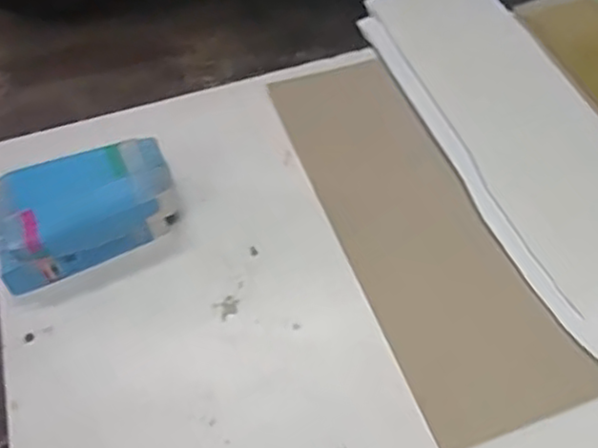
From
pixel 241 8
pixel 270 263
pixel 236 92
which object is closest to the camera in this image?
pixel 270 263

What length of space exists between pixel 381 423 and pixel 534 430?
0.115 m

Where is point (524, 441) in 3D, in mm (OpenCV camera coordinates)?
(169, 163, 521)

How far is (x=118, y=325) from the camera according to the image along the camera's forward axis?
23.41 inches

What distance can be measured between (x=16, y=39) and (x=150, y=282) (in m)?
1.436

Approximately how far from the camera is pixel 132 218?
603mm

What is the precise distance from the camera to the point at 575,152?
65.5 cm

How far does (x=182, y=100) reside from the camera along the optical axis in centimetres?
74.0

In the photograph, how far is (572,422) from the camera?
0.527 metres

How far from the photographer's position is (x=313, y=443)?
0.527 m

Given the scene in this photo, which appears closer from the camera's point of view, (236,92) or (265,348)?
(265,348)

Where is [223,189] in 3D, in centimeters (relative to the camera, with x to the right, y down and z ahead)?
(-7.3, -3.4, 66.8)

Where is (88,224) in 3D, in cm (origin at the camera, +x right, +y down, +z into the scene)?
(-18.2, 0.0, 59.3)

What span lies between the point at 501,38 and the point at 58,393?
0.538 m

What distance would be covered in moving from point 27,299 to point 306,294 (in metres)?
0.250

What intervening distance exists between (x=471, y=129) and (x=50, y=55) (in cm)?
140.5

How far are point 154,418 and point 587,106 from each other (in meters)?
0.481

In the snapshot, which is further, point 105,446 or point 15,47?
point 15,47

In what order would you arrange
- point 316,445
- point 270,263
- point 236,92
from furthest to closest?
point 236,92, point 270,263, point 316,445

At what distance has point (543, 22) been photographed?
76.4 cm

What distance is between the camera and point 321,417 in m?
0.537

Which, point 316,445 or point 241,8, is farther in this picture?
point 241,8

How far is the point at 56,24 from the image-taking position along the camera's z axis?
1.789 meters
